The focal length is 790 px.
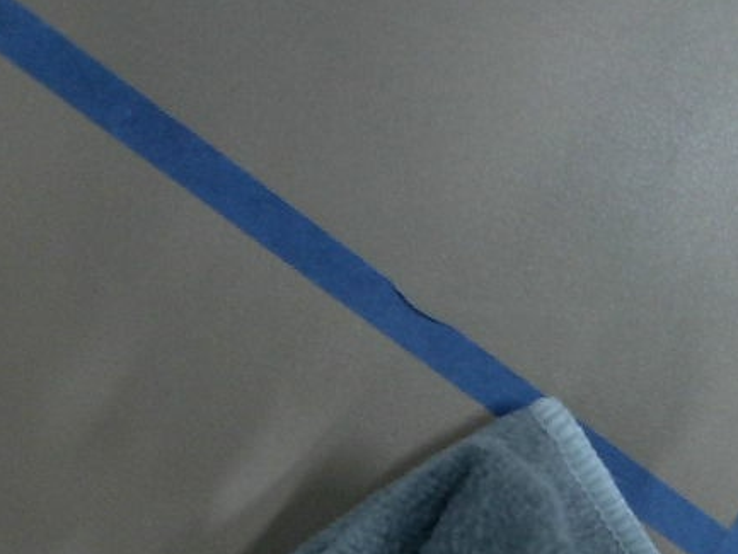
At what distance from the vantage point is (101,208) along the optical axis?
0.530 feet

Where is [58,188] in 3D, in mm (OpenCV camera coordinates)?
(-60, -17, 161)

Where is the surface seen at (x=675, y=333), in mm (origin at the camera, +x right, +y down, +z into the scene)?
(70, 13, 176)

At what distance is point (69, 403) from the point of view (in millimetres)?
161

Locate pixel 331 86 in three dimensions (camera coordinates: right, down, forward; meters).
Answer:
(-0.008, -0.040, 0.167)

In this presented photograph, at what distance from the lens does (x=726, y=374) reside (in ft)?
0.583

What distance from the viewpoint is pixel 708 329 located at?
17.7 cm

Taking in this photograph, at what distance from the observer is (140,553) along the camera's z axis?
0.162 metres

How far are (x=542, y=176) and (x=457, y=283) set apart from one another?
30 millimetres

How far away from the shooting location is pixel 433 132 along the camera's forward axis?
17.0 cm

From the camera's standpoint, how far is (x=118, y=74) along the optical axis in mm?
162

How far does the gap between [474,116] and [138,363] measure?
0.284ft

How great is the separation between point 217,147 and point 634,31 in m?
0.095

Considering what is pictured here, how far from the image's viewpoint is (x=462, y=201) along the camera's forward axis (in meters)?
0.170

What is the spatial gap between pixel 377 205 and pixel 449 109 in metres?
0.026

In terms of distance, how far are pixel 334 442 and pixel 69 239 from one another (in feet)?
0.219

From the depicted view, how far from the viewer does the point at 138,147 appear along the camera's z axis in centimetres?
16.2
